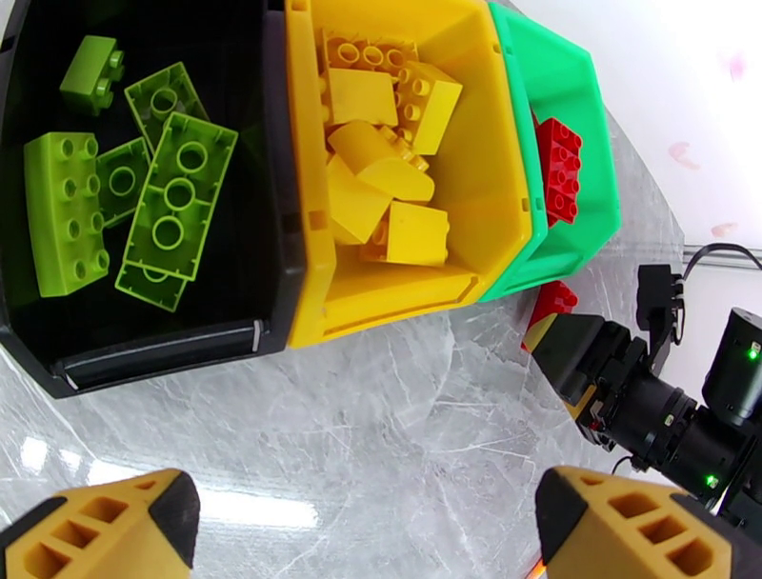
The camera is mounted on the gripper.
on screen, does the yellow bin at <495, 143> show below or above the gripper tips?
Above
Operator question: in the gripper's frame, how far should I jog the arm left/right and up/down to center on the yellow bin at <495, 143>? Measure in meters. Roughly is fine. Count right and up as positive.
(+0.06, +0.07)
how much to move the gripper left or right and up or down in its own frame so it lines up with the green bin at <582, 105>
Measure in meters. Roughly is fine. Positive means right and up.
(+0.16, +0.10)
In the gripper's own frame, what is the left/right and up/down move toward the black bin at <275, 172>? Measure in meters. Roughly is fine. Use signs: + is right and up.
(-0.03, +0.06)
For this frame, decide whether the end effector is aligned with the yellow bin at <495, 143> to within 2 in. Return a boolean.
False
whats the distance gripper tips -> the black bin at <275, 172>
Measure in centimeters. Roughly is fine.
10
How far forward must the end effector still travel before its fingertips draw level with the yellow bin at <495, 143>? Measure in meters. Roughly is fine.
0.15
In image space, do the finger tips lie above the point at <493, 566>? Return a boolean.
True
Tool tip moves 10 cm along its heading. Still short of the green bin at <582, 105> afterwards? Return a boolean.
True
